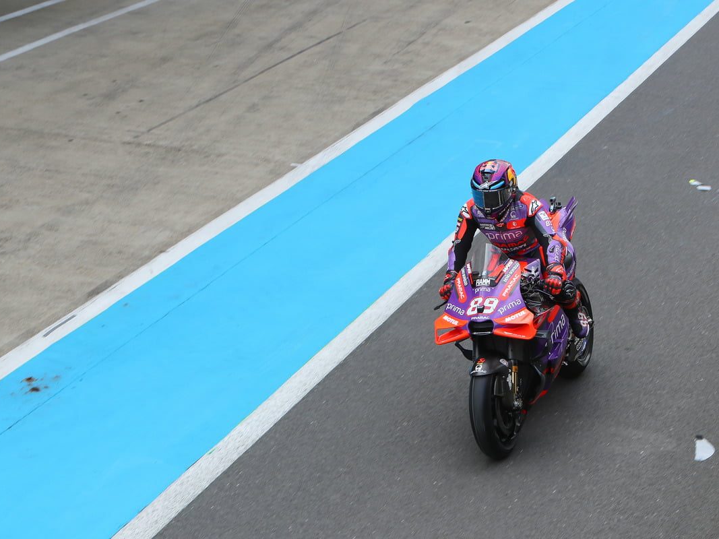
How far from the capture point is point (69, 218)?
73.5 ft

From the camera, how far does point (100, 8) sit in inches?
1560

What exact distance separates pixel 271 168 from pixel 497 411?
1200 cm

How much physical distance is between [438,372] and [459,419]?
1.23 m

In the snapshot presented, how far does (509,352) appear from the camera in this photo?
1310 centimetres

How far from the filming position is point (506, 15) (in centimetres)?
3551

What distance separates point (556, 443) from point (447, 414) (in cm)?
126

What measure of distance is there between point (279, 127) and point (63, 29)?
445 inches

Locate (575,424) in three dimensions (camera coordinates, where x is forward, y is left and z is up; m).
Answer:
(14.08, -1.60, -1.16)

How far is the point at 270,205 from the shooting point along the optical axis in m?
22.6

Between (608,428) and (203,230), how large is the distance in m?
8.68

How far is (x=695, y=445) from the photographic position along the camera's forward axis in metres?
13.3

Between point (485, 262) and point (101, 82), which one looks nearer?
point (485, 262)

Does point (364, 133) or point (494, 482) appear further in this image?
point (364, 133)

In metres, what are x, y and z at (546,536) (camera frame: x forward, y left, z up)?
(11.96, -1.18, -1.69)

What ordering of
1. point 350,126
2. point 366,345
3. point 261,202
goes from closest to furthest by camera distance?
point 366,345
point 261,202
point 350,126

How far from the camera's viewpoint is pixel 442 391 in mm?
15277

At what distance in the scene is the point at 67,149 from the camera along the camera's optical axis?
2617cm

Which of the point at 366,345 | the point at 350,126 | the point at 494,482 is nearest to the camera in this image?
the point at 494,482

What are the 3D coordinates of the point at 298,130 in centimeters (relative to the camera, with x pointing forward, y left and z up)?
(2680, 86, 197)

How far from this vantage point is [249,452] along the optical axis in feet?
47.0

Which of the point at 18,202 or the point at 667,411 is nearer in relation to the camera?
the point at 667,411

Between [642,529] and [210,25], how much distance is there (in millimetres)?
25549
